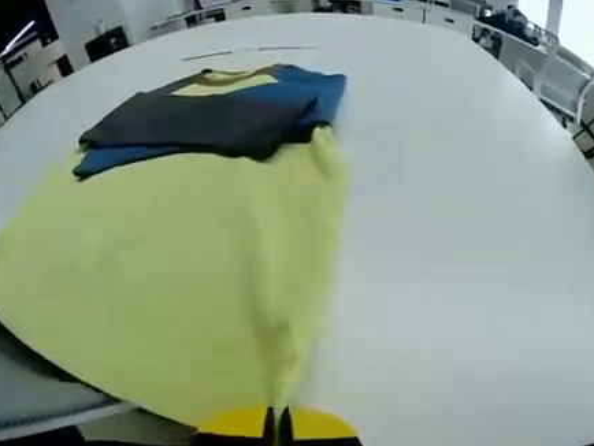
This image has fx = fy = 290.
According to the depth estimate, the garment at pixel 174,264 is 15.8 cm from the camera.
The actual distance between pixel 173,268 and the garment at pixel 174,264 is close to 0.3 cm.
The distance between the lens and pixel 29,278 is 15.8 cm.
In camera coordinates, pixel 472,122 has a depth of 27.4 cm.
